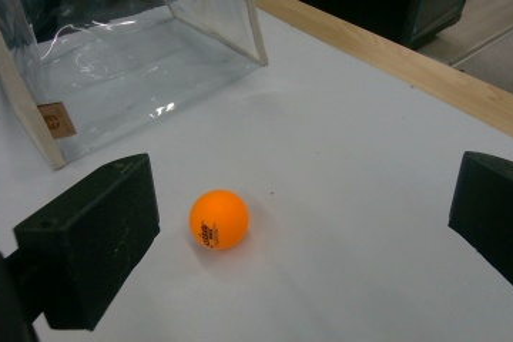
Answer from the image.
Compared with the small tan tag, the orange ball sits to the right in the photo.
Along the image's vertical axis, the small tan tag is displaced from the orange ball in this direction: up.
